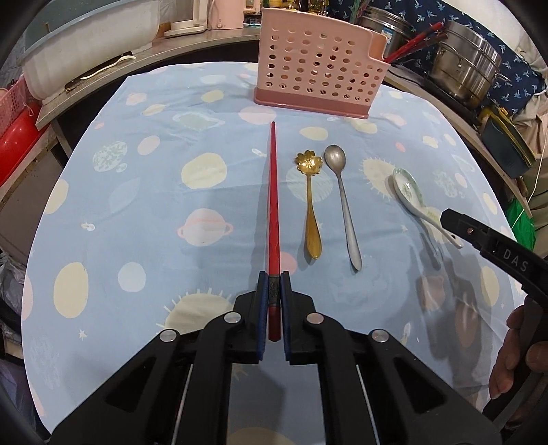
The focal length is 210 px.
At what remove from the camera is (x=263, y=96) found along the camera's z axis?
26.3 cm

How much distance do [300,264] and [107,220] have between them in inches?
6.99

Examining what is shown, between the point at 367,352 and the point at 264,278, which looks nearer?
the point at 367,352

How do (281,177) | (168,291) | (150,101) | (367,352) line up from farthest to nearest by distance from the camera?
(150,101) > (281,177) > (168,291) > (367,352)

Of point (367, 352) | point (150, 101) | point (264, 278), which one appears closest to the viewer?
point (367, 352)

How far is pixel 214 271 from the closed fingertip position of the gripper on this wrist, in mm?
45

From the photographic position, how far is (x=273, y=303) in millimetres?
105

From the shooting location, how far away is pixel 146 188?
17.4 cm

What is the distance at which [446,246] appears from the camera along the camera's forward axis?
0.18 meters

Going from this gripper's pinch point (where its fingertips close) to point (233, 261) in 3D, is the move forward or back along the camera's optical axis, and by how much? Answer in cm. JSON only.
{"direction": "forward", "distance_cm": 2.1}

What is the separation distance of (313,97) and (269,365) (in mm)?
313

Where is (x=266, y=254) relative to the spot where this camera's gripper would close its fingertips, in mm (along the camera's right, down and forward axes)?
(-5, -11, 26)

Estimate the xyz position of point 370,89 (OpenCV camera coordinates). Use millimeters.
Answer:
(144, -199, 246)

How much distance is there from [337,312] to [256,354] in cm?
9.4

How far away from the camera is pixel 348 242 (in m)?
0.17

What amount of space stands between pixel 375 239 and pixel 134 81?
48.7 centimetres

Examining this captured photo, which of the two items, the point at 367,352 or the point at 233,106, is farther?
the point at 233,106

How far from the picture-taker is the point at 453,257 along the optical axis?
0.17 meters

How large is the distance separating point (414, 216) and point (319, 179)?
0.12m

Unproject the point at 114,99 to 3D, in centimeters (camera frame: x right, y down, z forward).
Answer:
(-29.4, -22.7, 25.3)

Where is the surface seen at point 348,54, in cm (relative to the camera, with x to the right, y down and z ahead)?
(9.6, -21.7, 19.6)

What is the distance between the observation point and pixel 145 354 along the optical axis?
0.159 feet

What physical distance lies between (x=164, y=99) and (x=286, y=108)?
7.59 inches

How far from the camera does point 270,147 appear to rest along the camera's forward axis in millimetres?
217

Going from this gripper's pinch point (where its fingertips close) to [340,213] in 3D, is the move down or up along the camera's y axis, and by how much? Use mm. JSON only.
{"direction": "up", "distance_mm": 43}

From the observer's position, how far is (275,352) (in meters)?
0.12
